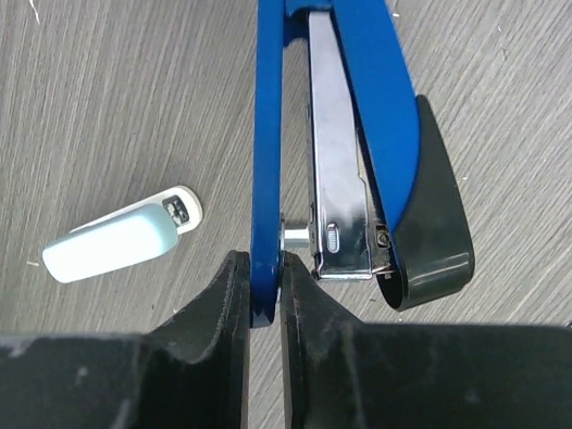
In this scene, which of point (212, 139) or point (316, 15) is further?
point (212, 139)

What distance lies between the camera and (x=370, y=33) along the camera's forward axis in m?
0.15

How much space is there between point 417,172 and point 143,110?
7.32 inches

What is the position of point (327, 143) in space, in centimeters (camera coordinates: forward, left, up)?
(14.2, -1.4, 2.4)

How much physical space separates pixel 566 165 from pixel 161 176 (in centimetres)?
23.1

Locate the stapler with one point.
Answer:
[358,85]

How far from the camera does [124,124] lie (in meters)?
0.27

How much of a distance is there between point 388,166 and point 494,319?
175mm

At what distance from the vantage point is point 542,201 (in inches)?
9.11

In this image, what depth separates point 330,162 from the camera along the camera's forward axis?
0.461 ft

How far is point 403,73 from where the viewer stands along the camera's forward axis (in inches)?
5.68

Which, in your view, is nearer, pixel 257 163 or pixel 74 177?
pixel 257 163

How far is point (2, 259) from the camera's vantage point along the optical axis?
1.070 feet

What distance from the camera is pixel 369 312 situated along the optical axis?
10.90 inches

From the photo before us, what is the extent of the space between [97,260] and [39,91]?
0.12 meters

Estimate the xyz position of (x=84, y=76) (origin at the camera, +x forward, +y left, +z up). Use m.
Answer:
(0.259, 0.126, 0.086)

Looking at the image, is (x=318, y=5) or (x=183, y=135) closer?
(x=318, y=5)

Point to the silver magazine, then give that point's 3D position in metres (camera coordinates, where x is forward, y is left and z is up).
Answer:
(338,160), at (0.141, -0.017, 0.018)

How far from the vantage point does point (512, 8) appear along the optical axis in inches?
7.99
